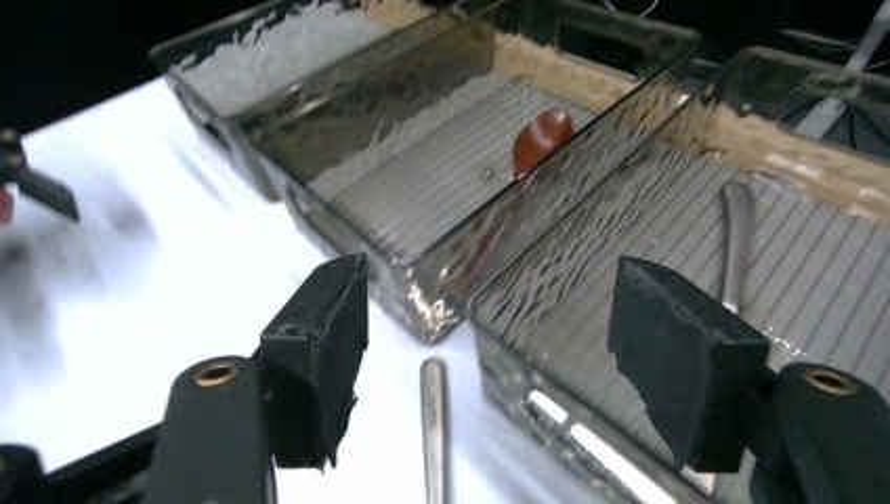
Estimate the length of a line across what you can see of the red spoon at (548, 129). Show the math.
Physical span ≈ 5.4 cm
Edge pixels: (513, 159), (568, 114)
Span in the image = √((568 - 513)² + (159 - 114)²) = 71 px
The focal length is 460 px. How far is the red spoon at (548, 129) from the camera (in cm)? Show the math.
Distance from the camera = focal length · physical span / span in the image = 460 · 5.4 / 71 = 35.0 cm
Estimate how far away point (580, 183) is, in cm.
27.9
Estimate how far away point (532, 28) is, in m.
0.386
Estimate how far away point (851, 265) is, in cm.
25.7
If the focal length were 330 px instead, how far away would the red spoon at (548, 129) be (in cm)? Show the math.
Distance from the camera = focal length · physical span / span in the image = 330 · 5.4 / 71 = 25.1 cm
